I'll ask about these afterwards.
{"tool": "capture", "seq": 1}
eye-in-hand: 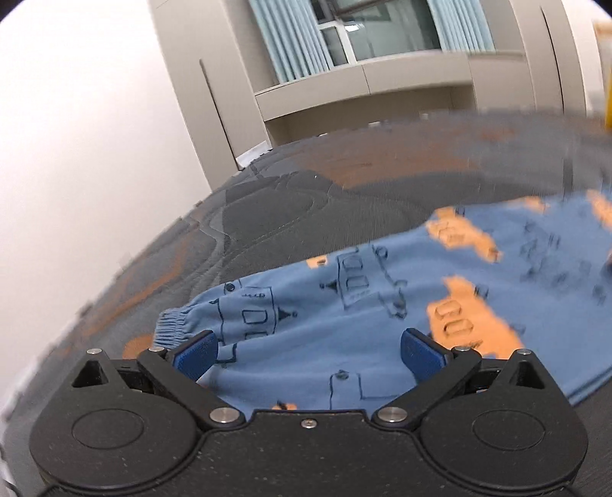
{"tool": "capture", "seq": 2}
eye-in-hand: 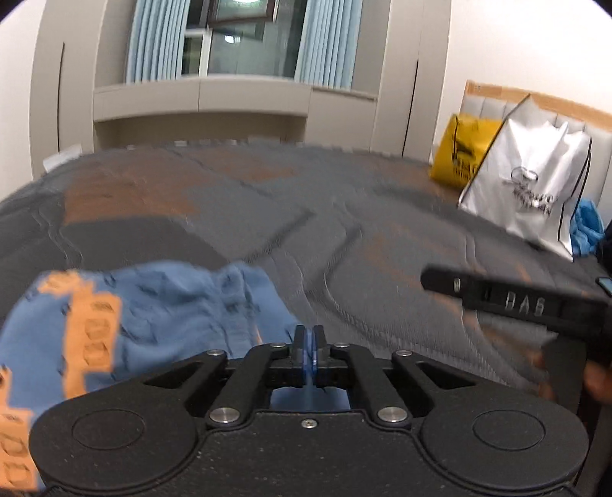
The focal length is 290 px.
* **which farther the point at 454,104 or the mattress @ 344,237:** the point at 454,104
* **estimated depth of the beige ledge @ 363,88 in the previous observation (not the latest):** 141.2 cm
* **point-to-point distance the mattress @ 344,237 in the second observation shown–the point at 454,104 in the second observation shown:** 197.0 cm
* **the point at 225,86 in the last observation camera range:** 134.8 cm
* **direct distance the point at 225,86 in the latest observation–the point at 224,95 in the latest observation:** 5.7 cm
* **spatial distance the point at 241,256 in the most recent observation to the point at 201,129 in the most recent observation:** 183.8 cm
